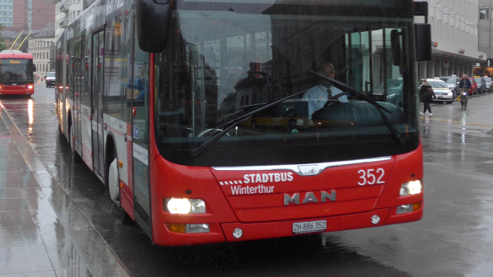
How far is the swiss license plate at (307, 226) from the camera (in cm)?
573.0
